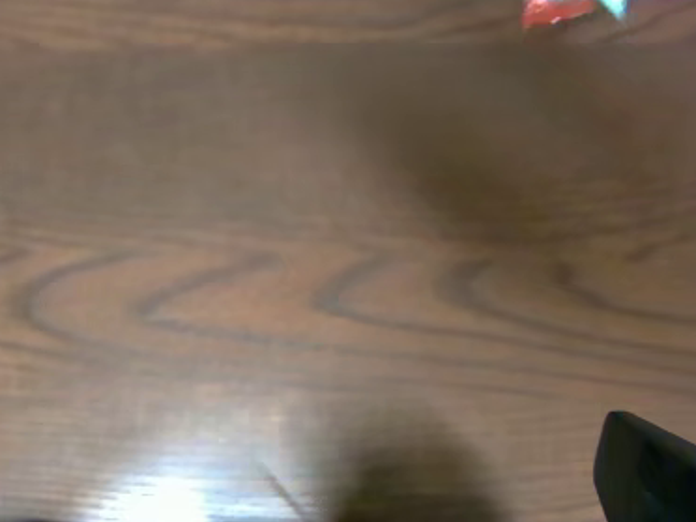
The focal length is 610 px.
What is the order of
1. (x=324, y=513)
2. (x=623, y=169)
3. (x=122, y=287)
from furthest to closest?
(x=623, y=169), (x=122, y=287), (x=324, y=513)

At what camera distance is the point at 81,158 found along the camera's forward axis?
470mm

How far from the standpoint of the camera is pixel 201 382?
0.432 metres

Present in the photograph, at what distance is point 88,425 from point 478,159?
13.86 inches

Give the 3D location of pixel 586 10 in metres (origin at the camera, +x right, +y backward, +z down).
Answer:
(0.184, -0.496, -0.196)

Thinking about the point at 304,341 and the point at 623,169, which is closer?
the point at 304,341

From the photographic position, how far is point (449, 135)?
483mm

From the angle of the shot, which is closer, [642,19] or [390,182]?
[390,182]

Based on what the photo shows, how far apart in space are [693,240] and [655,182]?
4.9cm

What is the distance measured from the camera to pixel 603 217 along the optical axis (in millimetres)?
471

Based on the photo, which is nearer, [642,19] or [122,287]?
[122,287]

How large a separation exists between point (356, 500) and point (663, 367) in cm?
23.0

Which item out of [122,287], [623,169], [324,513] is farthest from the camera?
[623,169]

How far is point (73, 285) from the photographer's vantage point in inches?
17.55

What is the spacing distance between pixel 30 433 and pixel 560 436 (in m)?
0.374

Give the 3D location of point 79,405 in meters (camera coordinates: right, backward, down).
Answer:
(-0.197, -0.425, 0.106)

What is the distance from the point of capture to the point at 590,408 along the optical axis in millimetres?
438

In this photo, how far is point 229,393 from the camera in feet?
1.414

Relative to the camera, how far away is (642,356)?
1.469ft

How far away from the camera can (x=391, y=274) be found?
456 millimetres

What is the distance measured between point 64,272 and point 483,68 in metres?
0.367

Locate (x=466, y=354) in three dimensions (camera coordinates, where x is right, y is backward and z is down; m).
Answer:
(0.082, -0.444, 0.066)

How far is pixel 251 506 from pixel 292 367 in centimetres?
9.9
